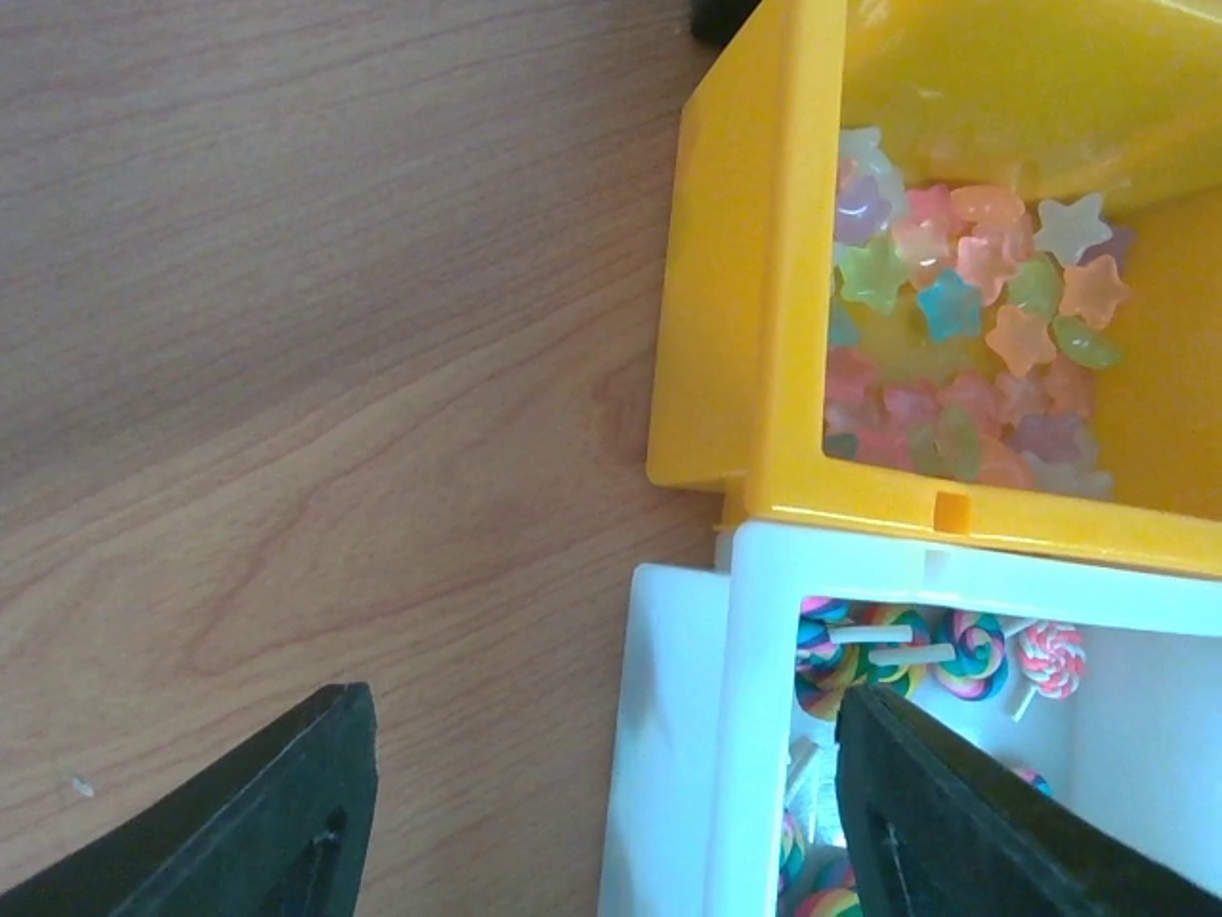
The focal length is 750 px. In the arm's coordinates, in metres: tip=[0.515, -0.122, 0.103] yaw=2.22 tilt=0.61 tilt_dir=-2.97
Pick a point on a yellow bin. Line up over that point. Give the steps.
Yellow bin: at (736, 268)
Where the gripper would land: (499, 642)
Offset right in the picture ≈ 0.036 m
Offset up in the picture ≈ 0.076 m
Picture right, in the arm's axes = (cos(yaw), sin(yaw)) = (cos(2.22), sin(2.22)) = (-0.605, 0.797)
Picture up, in the arm's axes = (-sin(yaw), cos(yaw)) = (-0.797, -0.605)
Move = offset right × picture right + offset up × picture up = 0.036 × (-0.605, 0.797) + 0.076 × (-0.797, -0.605) = (-0.082, -0.017) m
Target = tip + move = (0.515, -0.122) + (-0.082, -0.017) = (0.433, -0.139) m
Length of the move = √((-0.082)² + (-0.017)²) = 0.084 m
Lined up to begin with (within 0.02 m)? 0.084 ≥ 0.02, so no
